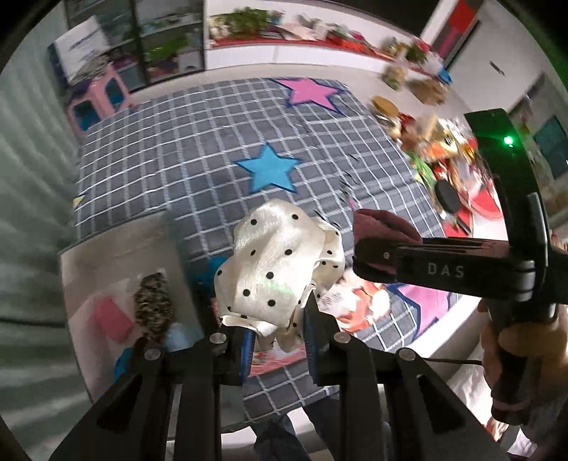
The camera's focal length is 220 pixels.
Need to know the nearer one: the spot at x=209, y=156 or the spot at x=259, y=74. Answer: the spot at x=209, y=156
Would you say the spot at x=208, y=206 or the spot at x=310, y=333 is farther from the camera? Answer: the spot at x=208, y=206
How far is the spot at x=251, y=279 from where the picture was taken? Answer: 0.093 m
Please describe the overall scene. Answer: A black gripper holds up a piece of spotted fabric above a surface covered with a checked cloth and decorated with colourful stars. A bin containing assorted items stands at the left, while a hand grips a black device at the right. Shelving and a small pink chair appear in the background, and various items are gathered along the right side.
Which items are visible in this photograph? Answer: A black gripper, a spotted white fabric item, a handheld device with a green light, a bin of assorted items, star shapes, a checked cloth, and a pink chair are visible.
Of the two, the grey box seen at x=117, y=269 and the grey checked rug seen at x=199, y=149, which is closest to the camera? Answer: the grey box
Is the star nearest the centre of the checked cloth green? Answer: No, it is blue.
